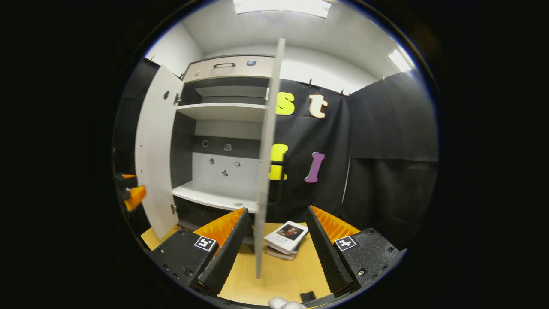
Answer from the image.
- what is distance of the spot at pixel (231,252) to the camera
Spell it out.
- Eight centimetres
- Tell me the distance between the camera and the spot at pixel (300,134). Spell it out.
- One hundred six centimetres
- camera to the spot at pixel (345,87) distance pls
Spell it out.
- One hundred three centimetres
- How much distance separates the camera from the spot at pixel (298,240)? Spell it out.
- Fifty-four centimetres
- From the camera, how far is the spot at pixel (189,94)? Spell it out.
- Fifty centimetres
- Say the depth of the spot at pixel (302,182). Spell it out.
- One hundred ten centimetres
- Checking: how far is the spot at pixel (277,218) from my camera right now? Spell it out.
- One hundred eleven centimetres
